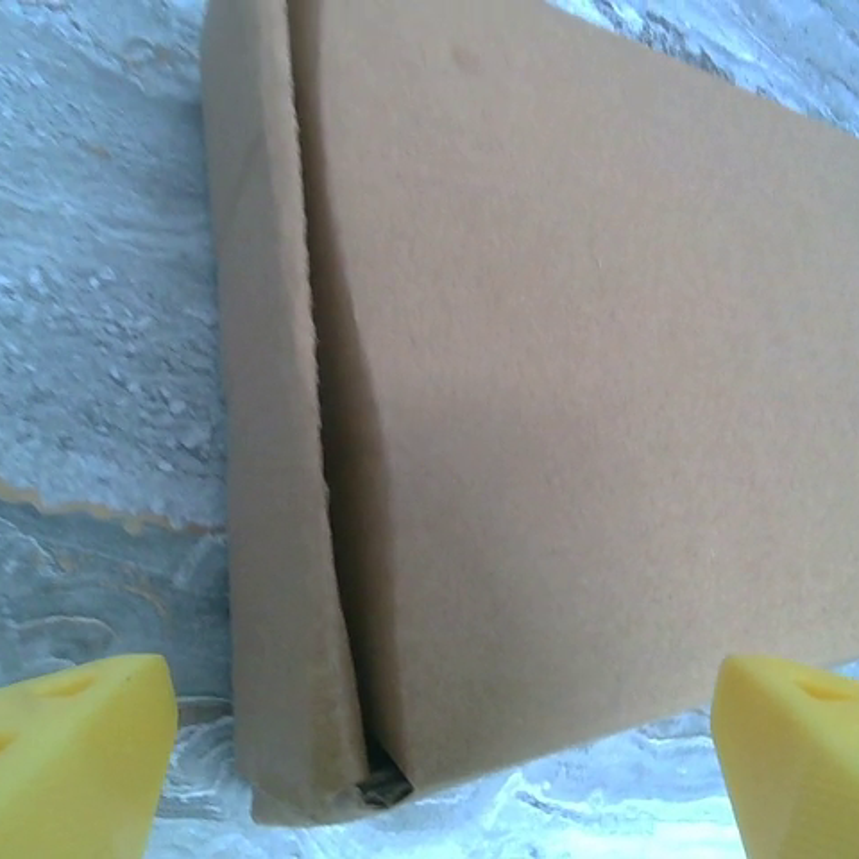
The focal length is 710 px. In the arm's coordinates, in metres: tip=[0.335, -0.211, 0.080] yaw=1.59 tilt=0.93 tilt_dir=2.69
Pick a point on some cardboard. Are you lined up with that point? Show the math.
Cardboard: at (609, 357)
Spot straight below the gripper: (407, 694)
Gap right in the picture ~ 0.042 m
Gap up in the picture ~ 0.062 m
Picture right, in the arm's axes = (cos(yaw), sin(yaw)) = (cos(1.59), sin(1.59)) = (-0.019, 1.000)
Picture up, in the arm's axes = (-sin(yaw), cos(yaw)) = (-1.000, -0.019)
Move = gap right * picture right + gap up * picture up = 0.042 * (-0.019, 1.000) + 0.062 * (-1.000, -0.019) = (-0.063, 0.041) m
Goal = tip + move = (0.335, -0.211) + (-0.063, 0.041) = (0.272, -0.170) m
Distance to move = sqrt((-0.063)**2 + 0.041**2) = 0.075 m
Lined up (within 0.02 m)? 0.075 >= 0.02, so no
